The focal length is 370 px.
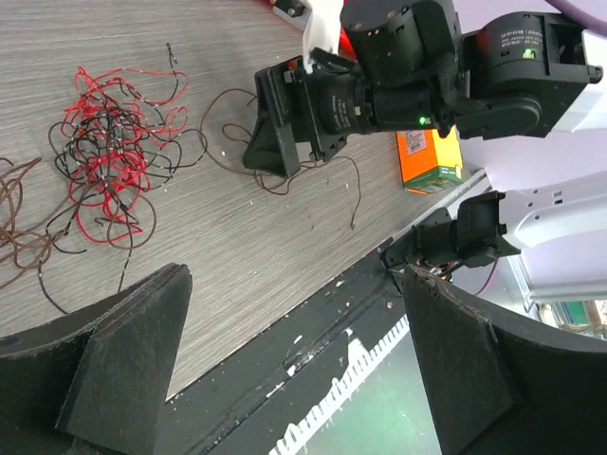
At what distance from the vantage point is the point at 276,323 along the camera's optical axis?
0.41 m

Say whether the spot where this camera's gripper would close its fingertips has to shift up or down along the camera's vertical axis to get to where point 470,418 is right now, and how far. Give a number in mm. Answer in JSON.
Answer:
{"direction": "down", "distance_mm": 29}

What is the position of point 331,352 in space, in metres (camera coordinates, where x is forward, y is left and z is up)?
(0.438, -0.032, -0.144)

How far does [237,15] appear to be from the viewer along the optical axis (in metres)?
0.46

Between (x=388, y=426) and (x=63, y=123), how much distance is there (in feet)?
1.59

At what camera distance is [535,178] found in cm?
73.9

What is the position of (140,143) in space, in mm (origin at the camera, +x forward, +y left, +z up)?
(354, 157, 82)

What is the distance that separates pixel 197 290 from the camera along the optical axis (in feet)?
1.18

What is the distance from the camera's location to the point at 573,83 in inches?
9.47

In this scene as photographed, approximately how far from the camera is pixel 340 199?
0.51 meters

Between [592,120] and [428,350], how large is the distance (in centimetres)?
24.8

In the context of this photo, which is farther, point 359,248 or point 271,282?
point 359,248

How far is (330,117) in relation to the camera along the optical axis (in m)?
0.33

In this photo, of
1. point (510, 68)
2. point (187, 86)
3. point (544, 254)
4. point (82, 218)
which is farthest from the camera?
point (544, 254)

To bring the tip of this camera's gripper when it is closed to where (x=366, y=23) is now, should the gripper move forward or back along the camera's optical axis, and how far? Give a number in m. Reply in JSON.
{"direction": "forward", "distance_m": 0.090}

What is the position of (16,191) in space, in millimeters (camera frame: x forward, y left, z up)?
(287, 225, 30)

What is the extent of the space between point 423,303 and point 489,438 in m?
0.05

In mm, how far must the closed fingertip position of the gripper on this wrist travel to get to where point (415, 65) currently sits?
192

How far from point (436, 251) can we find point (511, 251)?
0.10 m

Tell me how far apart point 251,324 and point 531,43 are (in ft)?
1.11

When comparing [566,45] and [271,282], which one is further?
[271,282]

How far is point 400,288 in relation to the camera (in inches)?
20.97

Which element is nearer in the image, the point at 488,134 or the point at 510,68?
the point at 510,68

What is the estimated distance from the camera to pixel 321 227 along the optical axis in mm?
473

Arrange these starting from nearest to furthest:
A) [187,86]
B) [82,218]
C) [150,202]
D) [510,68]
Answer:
[510,68], [82,218], [150,202], [187,86]

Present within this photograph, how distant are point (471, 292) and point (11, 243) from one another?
2.136ft

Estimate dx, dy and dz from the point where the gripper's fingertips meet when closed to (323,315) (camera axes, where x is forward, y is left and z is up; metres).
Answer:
(0.298, -0.027, -0.085)
